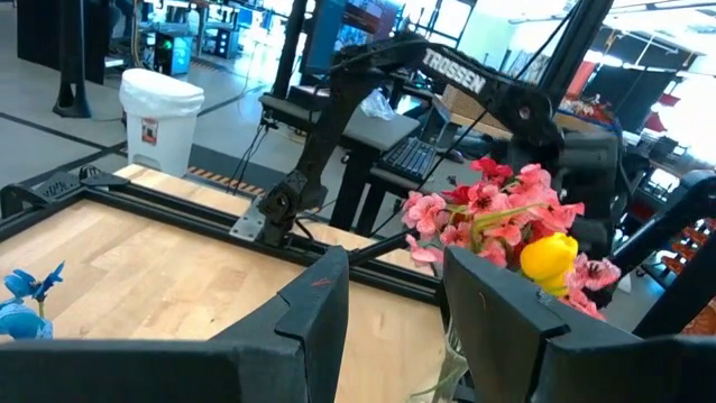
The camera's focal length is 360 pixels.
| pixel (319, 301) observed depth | 7 cm |
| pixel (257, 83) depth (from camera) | 525 cm |
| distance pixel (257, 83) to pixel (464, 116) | 373 cm |
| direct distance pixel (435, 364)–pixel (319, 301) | 61 cm |
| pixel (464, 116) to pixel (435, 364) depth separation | 180 cm |
